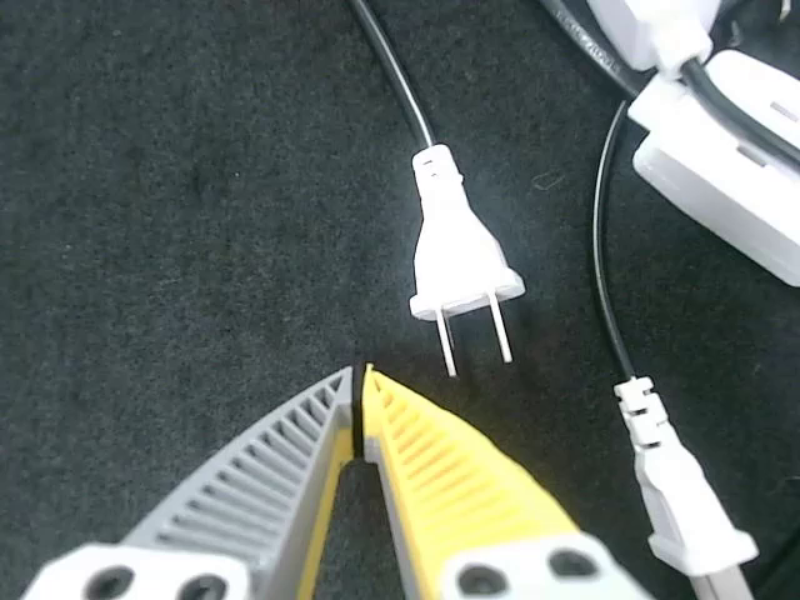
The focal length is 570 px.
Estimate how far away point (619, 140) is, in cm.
13.8
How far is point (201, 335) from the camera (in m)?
0.14
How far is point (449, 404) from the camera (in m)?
0.13
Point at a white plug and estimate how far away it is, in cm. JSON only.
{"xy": [463, 271], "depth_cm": 12.1}
